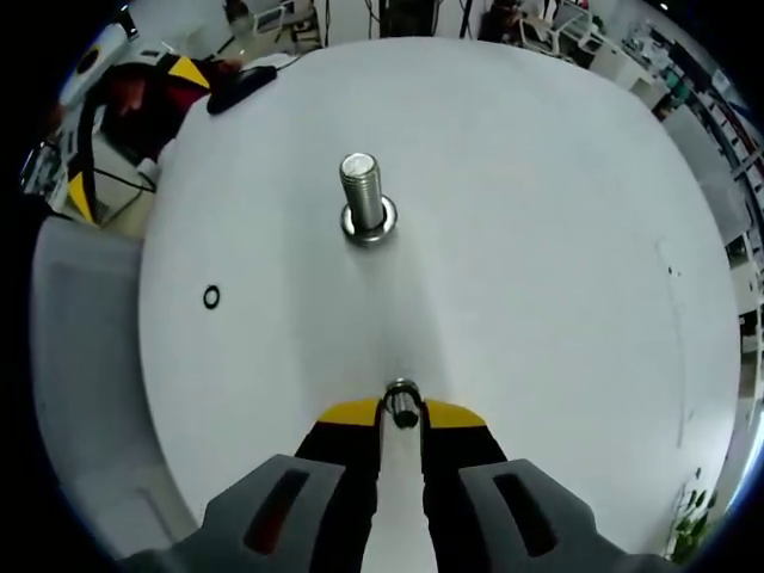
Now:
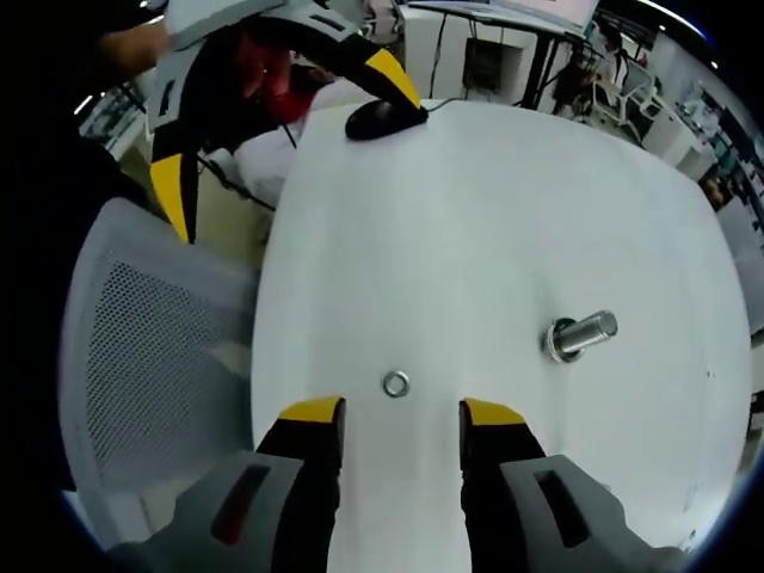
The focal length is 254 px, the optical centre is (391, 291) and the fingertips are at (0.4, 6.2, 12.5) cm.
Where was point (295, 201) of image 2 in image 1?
[175, 182]
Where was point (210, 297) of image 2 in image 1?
[109, 269]
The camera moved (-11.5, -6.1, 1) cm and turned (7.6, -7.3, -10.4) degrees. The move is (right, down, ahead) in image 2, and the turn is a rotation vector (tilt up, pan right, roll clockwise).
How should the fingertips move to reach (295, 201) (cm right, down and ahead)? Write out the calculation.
In image 1: (175, 182)
Lens distortion: too large to triangulate
Depth ~ 23.7 cm
Right of the camera ~ -9.9 cm
Down from the camera ~ -9.4 cm
Offset = (right, down, depth) - fingertips = (-9.9, -9.4, 23.7) - (0.4, 6.2, 12.5) = (-10.3, -15.6, 11.2) cm
Would closing now pinch that exact spot? no
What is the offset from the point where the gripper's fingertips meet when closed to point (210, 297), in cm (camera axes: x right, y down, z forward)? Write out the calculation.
In image 1: (109, 269)
Lens distortion: too large to triangulate
Depth ~ 17.4 cm
Right of the camera ~ -15.2 cm
Down from the camera ~ 0.5 cm
Offset = (right, down, depth) - fingertips = (-15.2, 0.5, 17.4) - (0.4, 6.2, 12.5) = (-15.6, -5.7, 4.9) cm
Would closing now pinch that exact spot? no
